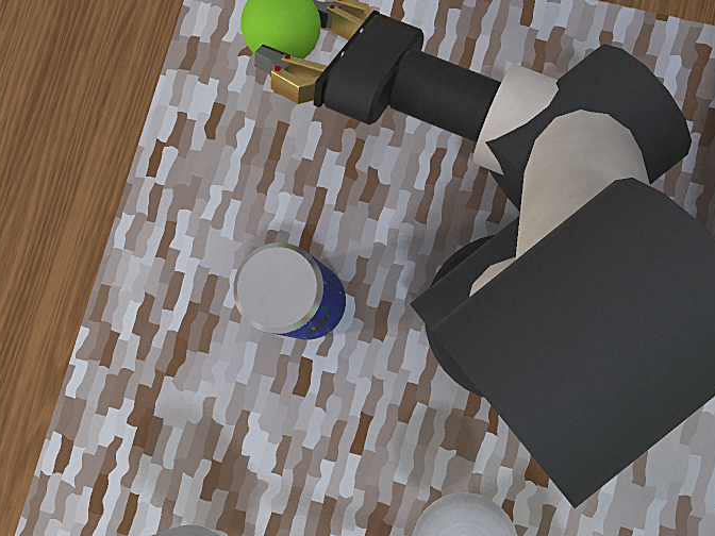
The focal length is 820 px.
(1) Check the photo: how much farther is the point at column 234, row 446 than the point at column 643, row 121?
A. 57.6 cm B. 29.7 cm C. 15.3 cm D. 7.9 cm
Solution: C
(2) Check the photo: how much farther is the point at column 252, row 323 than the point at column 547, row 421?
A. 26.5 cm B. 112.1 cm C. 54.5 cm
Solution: A
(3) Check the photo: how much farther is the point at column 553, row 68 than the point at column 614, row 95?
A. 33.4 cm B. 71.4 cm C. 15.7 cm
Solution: C
